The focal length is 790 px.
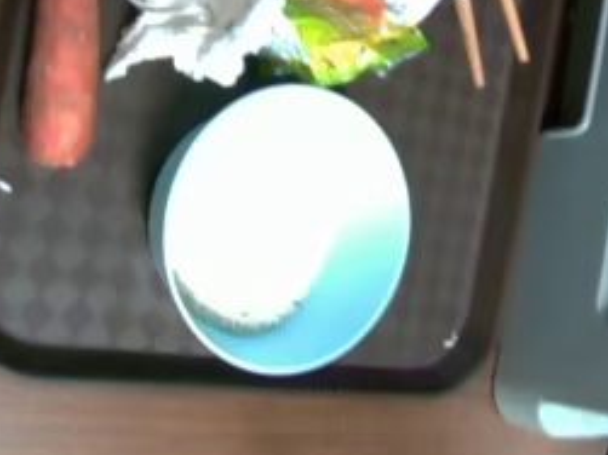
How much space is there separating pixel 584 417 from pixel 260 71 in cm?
27.2

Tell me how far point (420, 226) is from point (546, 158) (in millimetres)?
93

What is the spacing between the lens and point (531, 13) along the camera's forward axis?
448 millimetres

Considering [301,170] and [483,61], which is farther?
[483,61]

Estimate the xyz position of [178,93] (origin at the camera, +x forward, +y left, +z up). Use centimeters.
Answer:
(34.0, 5.6, 5.9)

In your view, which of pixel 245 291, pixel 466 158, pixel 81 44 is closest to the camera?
pixel 81 44

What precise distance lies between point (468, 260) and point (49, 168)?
0.24 m

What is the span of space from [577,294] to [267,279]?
17.9 centimetres

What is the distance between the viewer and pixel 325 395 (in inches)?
15.48

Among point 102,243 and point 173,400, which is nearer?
point 102,243

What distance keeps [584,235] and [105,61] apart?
0.27 meters

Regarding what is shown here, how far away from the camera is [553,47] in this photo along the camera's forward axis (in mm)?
458

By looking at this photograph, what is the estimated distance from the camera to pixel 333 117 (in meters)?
0.34

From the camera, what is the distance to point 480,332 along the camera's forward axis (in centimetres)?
44.9

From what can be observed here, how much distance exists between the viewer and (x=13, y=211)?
30.6cm

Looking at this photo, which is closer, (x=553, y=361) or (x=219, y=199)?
(x=219, y=199)

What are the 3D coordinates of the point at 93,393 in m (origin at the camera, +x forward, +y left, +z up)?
(0.337, 0.091, -0.072)

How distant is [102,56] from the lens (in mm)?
320

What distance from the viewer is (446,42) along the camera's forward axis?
0.42 m

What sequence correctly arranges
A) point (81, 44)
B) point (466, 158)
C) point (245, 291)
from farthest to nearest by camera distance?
point (466, 158) > point (245, 291) > point (81, 44)

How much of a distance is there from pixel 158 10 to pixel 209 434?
0.20 m

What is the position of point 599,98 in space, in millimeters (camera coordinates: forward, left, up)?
(439, -160, 71)

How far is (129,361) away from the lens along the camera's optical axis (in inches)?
13.46
